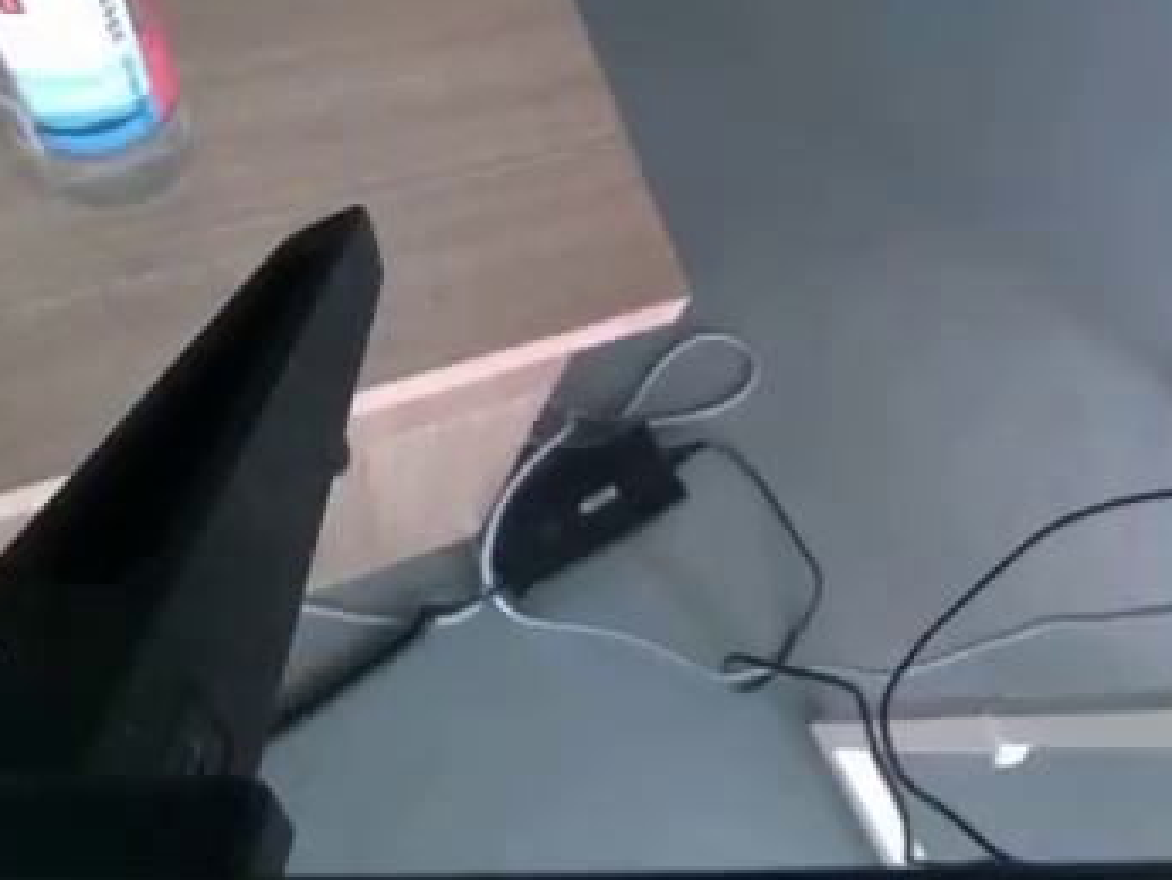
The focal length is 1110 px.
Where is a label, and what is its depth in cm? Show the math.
Pixel: (62, 11)
Opposite edges: (9, 68), (157, 18)
Apparent size = sqrt((157 - 9)**2 + (68 - 18)**2) = 156 px
Real size ~ 4.5 cm
Distance = focal length * real size / apparent size = 1110 * 4.5 / 156 = 32.0 cm
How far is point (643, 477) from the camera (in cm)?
121.4
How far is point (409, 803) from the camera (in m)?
1.057
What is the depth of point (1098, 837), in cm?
126.2
